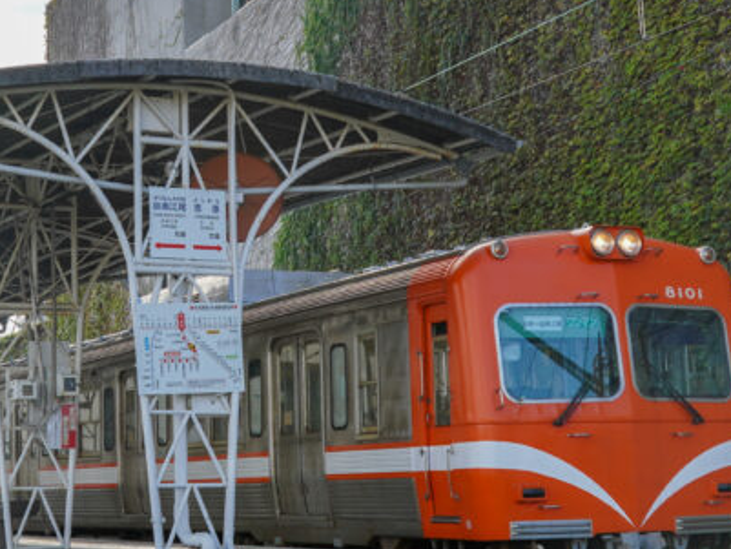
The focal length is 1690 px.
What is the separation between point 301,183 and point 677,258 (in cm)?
658

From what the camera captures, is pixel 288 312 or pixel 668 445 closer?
pixel 668 445

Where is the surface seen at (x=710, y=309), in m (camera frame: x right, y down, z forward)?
(2.81, 0.27, 14.14)

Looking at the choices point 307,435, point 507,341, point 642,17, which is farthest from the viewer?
point 642,17

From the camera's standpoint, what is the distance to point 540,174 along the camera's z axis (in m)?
20.5

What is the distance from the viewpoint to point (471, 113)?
72.4 ft

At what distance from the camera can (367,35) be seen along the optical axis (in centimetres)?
2527

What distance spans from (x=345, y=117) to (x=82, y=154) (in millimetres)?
2843

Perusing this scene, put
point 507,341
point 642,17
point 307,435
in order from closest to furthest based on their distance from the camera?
1. point 507,341
2. point 307,435
3. point 642,17

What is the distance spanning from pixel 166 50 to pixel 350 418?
22884mm

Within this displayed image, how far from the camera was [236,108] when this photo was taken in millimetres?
14669

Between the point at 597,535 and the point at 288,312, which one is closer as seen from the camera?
the point at 597,535

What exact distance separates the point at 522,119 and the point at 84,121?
643 centimetres

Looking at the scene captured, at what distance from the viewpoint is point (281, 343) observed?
54.0 feet

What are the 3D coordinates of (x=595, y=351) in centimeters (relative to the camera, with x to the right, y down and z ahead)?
(179, 59, 1346)

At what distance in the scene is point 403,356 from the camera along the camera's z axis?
14.1 m

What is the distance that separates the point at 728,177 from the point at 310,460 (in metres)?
5.26

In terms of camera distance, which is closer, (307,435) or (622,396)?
(622,396)

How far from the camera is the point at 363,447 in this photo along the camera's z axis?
578 inches

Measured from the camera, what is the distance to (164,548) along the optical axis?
45.1 feet

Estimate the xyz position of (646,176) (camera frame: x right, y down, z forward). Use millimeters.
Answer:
(3049, -1082, 18660)

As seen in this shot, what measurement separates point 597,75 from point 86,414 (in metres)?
7.83

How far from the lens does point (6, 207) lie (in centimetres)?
1768
